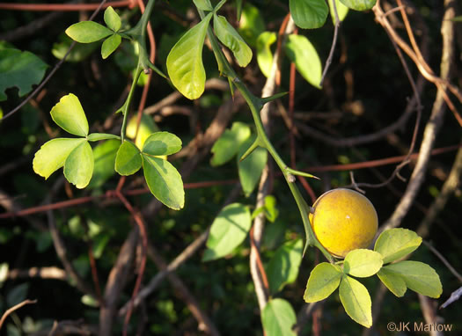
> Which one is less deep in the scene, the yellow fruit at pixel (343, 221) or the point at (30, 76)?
The yellow fruit at pixel (343, 221)
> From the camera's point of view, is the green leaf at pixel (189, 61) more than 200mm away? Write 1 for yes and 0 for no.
1
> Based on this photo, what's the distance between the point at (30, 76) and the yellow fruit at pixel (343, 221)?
Approximately 272mm
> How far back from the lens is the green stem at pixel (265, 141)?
Approximately 418mm
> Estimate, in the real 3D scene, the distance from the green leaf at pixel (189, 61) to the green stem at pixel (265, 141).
Approximately 62mm
